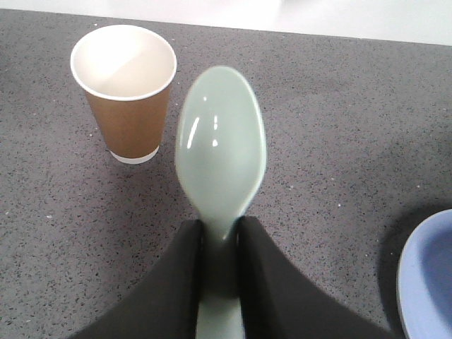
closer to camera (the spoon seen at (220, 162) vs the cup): the spoon
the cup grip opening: 8 cm
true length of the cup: 12 cm
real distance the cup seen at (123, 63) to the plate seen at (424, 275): 37 cm
